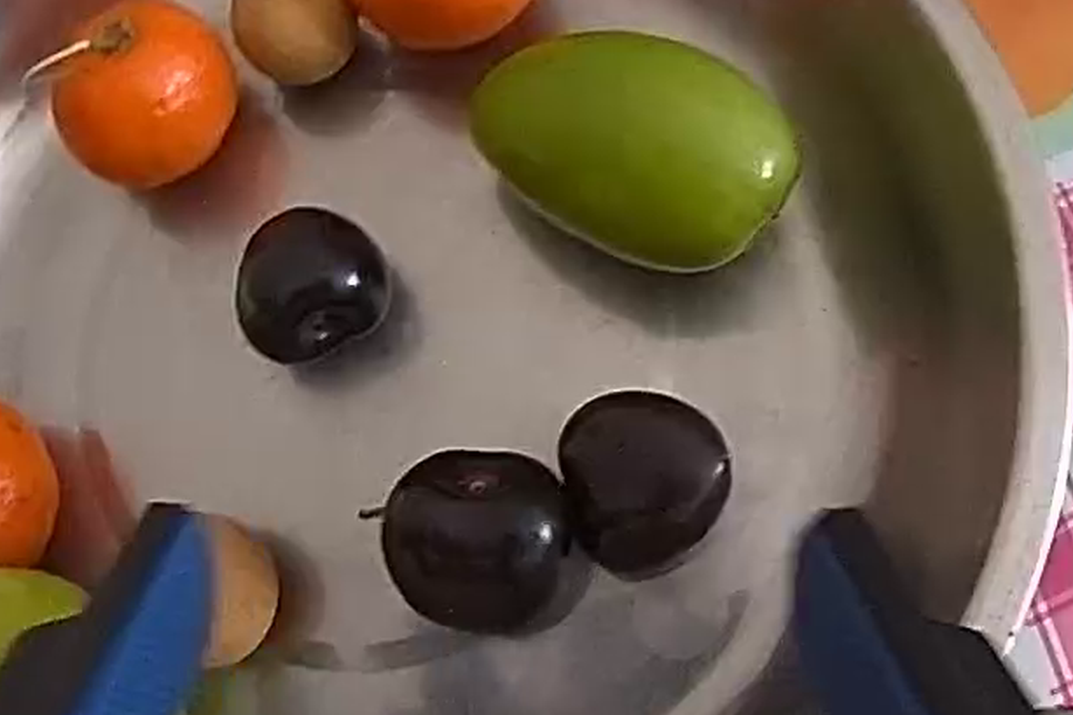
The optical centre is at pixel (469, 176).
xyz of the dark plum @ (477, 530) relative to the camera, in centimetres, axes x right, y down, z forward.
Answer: (-0.2, 4.2, 15.1)
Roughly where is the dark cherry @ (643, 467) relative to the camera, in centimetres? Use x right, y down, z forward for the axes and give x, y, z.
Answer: (2.2, 3.4, 15.5)
